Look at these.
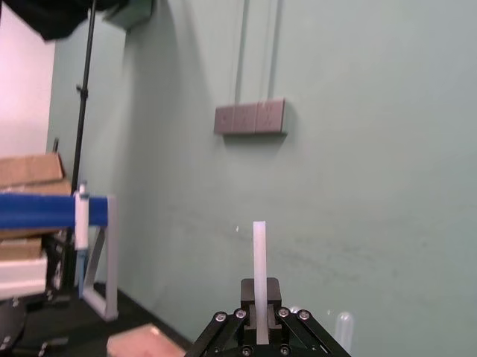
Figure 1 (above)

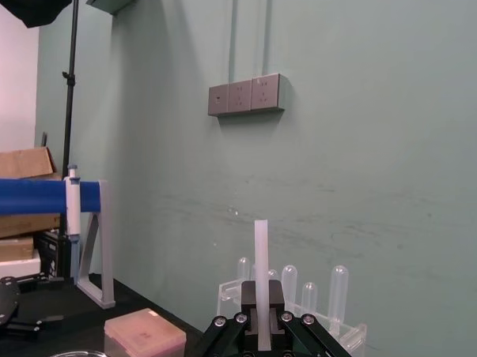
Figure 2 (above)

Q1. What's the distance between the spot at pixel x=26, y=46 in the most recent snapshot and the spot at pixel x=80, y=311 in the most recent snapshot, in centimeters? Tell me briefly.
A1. ~252 centimetres

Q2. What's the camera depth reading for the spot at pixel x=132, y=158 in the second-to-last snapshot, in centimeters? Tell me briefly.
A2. 140 centimetres or so.

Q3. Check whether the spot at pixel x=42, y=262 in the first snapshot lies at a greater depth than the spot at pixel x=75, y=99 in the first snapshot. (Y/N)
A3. N

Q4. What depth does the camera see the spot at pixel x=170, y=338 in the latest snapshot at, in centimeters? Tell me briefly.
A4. Roughly 48 centimetres from the viewpoint.

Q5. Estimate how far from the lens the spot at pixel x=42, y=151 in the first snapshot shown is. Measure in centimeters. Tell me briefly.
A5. I'd estimate 245 centimetres.

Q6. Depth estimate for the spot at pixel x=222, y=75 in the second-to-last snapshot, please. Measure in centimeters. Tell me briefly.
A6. About 100 centimetres.

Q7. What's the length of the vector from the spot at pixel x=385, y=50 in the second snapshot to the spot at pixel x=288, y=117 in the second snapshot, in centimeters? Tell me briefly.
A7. Around 26 centimetres.

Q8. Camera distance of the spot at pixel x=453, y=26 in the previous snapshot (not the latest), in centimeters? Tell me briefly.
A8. Looks like 56 centimetres.

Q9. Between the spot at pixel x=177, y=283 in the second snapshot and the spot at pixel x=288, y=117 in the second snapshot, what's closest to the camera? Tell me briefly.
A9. The spot at pixel x=288, y=117 in the second snapshot is closer.

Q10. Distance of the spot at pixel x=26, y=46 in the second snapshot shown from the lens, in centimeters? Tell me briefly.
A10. 239 centimetres, roughly.

